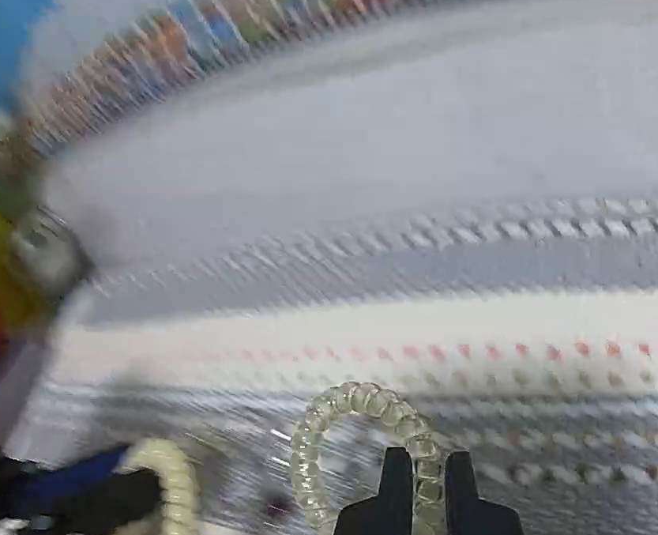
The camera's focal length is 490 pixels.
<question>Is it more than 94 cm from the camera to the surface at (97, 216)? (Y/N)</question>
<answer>N</answer>
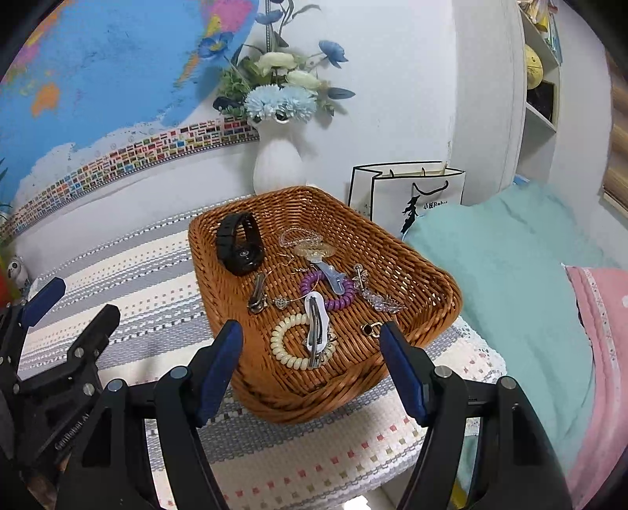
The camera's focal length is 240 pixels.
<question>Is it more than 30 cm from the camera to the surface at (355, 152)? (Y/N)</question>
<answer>Y</answer>
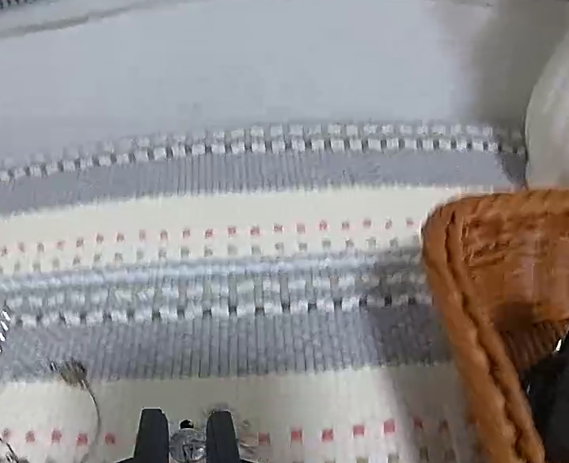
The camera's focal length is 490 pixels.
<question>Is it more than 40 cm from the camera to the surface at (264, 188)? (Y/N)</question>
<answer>N</answer>
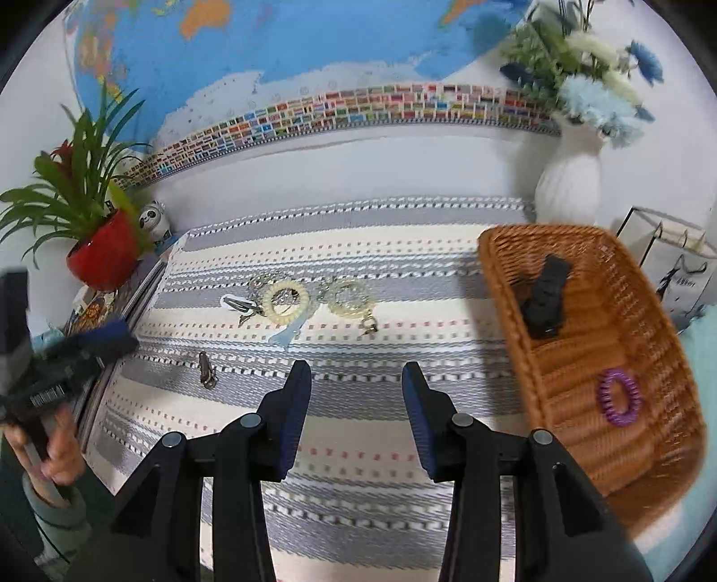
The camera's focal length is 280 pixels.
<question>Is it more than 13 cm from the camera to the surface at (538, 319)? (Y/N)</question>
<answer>Y</answer>
